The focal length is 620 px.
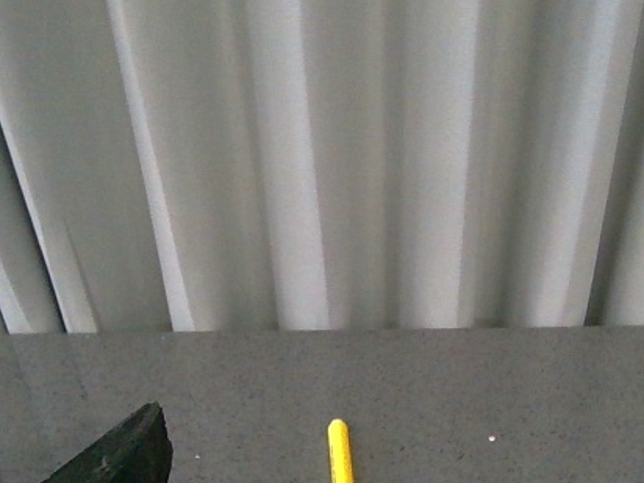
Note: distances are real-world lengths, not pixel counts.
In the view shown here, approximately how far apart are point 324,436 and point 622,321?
0.36 m

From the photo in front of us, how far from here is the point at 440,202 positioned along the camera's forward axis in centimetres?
59.3

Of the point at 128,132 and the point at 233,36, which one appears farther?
the point at 128,132

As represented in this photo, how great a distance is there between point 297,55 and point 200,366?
1.007 feet

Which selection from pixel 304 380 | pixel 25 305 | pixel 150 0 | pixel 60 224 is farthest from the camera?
pixel 25 305

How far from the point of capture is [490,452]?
1.569 ft

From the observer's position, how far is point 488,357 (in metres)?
0.60

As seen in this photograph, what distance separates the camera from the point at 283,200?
2.031ft

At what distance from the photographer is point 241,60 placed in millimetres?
599

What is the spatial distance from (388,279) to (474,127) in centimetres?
21.9

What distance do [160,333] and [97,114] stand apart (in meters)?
0.23

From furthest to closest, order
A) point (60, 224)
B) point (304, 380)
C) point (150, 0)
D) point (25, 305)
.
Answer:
point (25, 305)
point (60, 224)
point (304, 380)
point (150, 0)

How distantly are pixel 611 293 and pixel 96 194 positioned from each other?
21.70 inches

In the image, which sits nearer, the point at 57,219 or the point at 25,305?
the point at 57,219

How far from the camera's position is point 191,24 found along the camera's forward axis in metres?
0.57

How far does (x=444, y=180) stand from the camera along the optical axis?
0.58 meters

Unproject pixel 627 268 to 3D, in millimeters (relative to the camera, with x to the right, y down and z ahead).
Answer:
(320, 27, 629)

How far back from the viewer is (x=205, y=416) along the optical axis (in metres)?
0.54

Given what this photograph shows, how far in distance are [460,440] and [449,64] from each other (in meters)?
0.31

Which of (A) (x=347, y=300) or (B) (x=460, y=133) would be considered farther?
(A) (x=347, y=300)

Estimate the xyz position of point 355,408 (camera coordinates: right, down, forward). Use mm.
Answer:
(30, 148, 541)

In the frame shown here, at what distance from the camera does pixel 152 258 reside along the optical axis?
0.70 metres

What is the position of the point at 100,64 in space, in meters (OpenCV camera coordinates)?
(-0.202, -0.162, 0.598)
